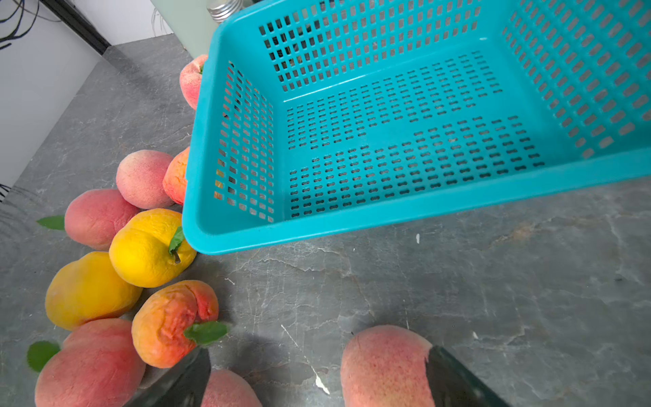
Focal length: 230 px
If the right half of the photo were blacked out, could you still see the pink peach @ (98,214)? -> Yes.
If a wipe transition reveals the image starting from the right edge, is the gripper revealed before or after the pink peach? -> Before.
